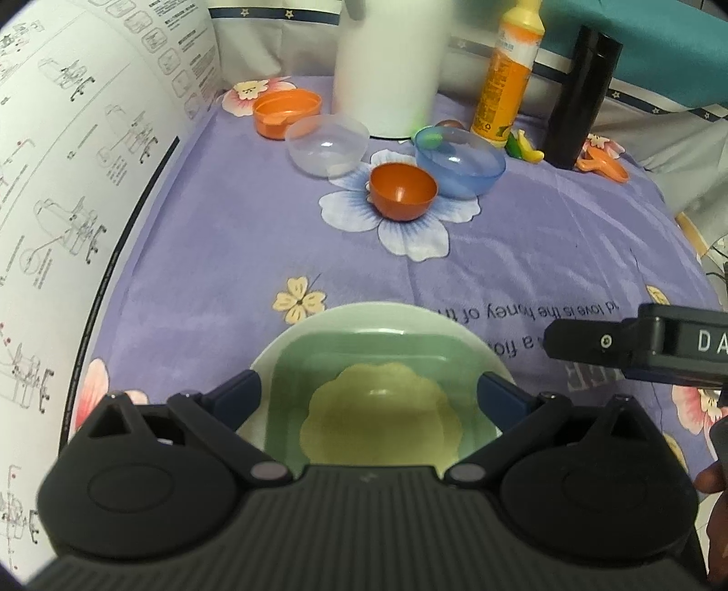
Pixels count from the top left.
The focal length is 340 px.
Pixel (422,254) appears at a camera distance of 30.0 cm.
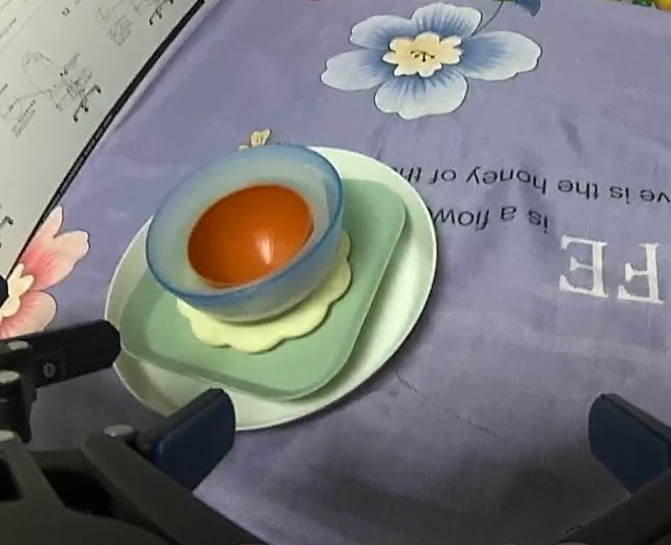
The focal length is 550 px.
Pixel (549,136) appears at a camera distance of 33.0 cm.
